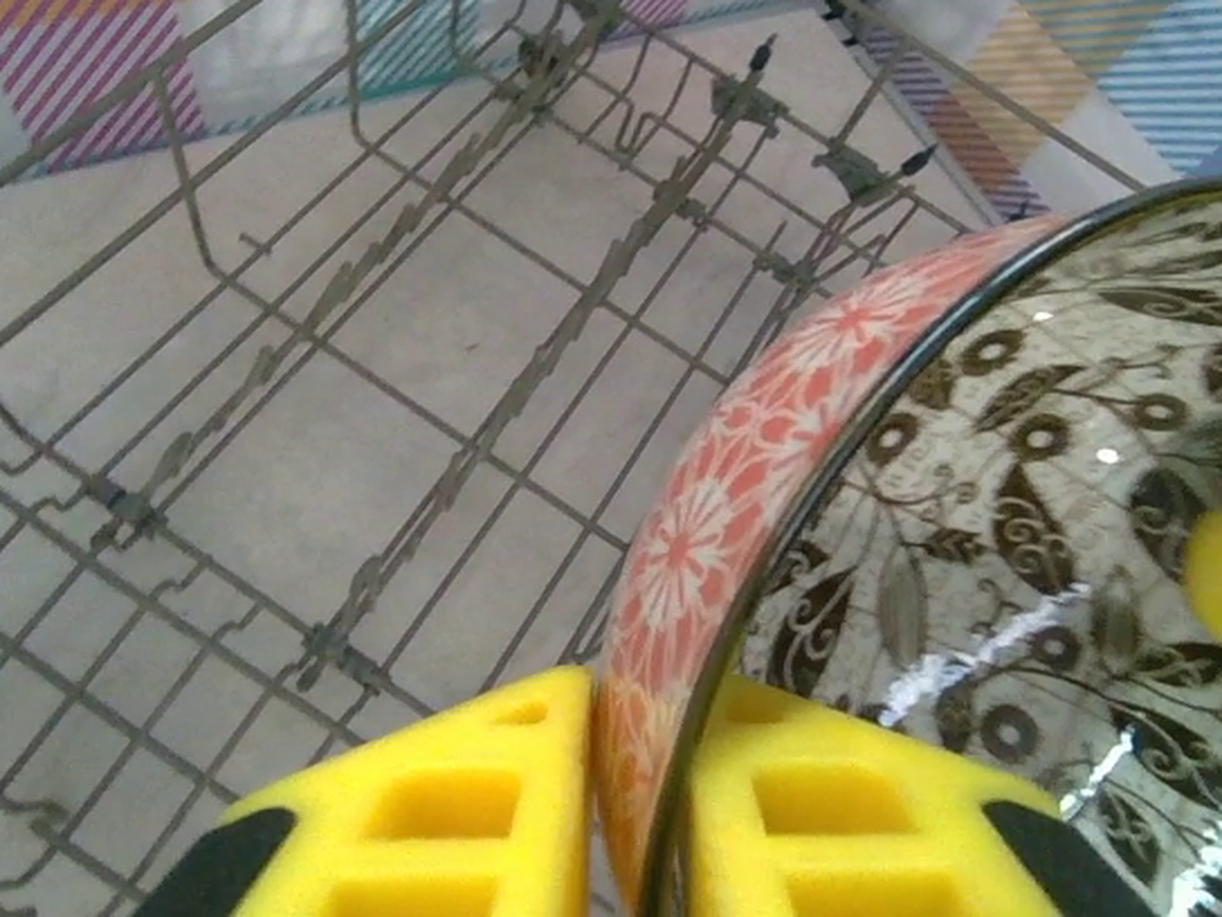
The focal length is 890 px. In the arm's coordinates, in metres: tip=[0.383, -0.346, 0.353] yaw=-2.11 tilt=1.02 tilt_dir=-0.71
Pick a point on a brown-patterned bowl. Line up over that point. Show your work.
Brown-patterned bowl: at (926, 518)
Going straight down, the gripper lands at: (634, 714)
Offset right in the image ≈ 0.049 m
Offset up in the image ≈ 0.033 m
Image right, in the arm's axes = (cos(yaw), sin(yaw)) = (cos(-2.11), sin(-2.11)) = (-0.513, -0.858)
Image up, in the arm's axes = (-sin(yaw), cos(yaw)) = (0.858, -0.513)
Move = offset right × image right + offset up × image up = 0.049 × (-0.513, -0.858) + 0.033 × (0.858, -0.513) = (0.003, -0.059) m
New position = tip + move = (0.383, -0.346) + (0.003, -0.059) = (0.386, -0.405) m
Distance to move = √(0.003² + (-0.059)²) = 0.059 m
Lined up already (within 0.02 m)? 0.059 ≥ 0.02, so no
